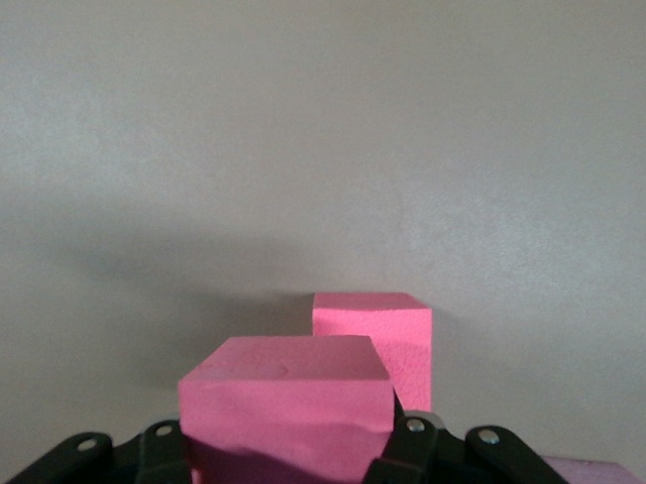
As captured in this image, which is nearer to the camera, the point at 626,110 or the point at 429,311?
the point at 429,311

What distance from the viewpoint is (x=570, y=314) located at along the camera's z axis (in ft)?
0.832

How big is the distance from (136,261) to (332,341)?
161 millimetres

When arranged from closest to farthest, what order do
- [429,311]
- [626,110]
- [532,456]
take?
[532,456]
[429,311]
[626,110]

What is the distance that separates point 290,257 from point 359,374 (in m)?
0.145

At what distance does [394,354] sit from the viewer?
0.196m

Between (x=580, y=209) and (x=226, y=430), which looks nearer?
(x=226, y=430)

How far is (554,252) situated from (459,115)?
109 mm

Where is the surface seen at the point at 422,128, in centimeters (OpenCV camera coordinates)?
(6.3, -7.5, 25.3)

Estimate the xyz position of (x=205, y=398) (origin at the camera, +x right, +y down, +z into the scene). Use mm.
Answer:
(-34, 44, 110)

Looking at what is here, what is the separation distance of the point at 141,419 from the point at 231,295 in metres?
0.102

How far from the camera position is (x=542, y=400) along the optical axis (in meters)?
0.254

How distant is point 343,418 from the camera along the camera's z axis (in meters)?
0.109

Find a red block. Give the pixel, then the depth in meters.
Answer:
[286, 407], 0.109 meters

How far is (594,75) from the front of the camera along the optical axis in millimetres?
253

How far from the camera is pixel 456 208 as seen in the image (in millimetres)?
253

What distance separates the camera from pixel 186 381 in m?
0.111

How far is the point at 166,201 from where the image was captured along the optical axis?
253 millimetres
